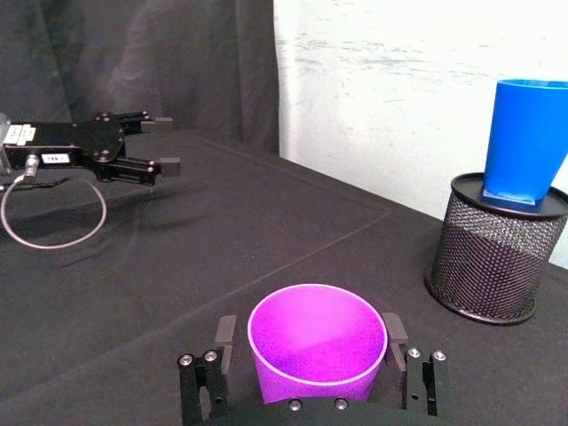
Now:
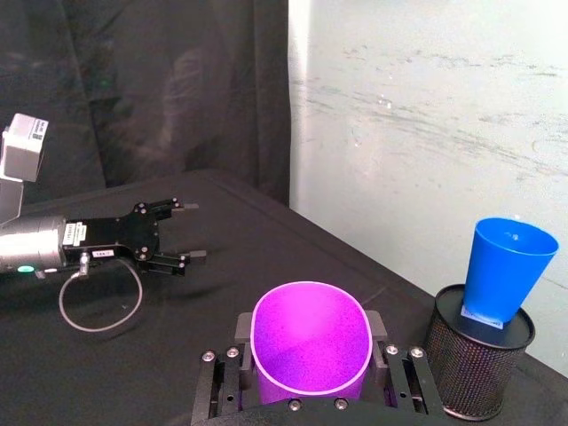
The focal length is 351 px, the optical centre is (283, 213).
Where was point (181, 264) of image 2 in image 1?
[149, 169]
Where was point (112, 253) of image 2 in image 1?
[67, 159]
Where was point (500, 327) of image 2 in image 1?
[532, 203]
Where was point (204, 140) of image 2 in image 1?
[185, 97]
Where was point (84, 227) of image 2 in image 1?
[33, 129]
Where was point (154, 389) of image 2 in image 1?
[117, 307]
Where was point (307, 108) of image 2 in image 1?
[295, 69]
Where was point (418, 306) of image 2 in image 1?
[425, 228]
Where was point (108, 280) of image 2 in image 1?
[72, 215]
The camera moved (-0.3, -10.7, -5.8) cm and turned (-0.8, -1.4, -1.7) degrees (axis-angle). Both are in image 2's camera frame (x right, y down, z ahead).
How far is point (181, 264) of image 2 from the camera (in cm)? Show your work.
Same point in image 1: (149, 169)
Lens distortion: small
With the camera's turn undone = (149, 169) rotated by (0.8, 1.4, 1.7) degrees = (160, 161)
Parallax in y = 161 - 264 = -103 px
Pixels from centre = 161 - 213 = -52 px
Depth = (focal length * move down - pixels from centre * move ahead) / parallax = (351 * (-10.7) - (-52) * (-5.8)) / (-103) = (-3755.7 - 301.6) / (-103) = -4057.3 / (-103) = 39.4 cm
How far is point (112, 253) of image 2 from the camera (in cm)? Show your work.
Same point in image 1: (67, 159)
Lens distortion: small
With the camera's turn undone = (67, 159) rotated by (0.8, 1.4, 1.7) degrees = (80, 149)
Parallax in y = 149 - 253 = -104 px
Pixels from centre = 149 - 213 = -64 px
Depth = (focal length * move down - pixels from centre * move ahead) / parallax = (351 * (-10.7) - (-64) * (-5.8)) / (-104) = (-3755.7 - 371.2) / (-104) = -4126.9 / (-104) = 39.7 cm
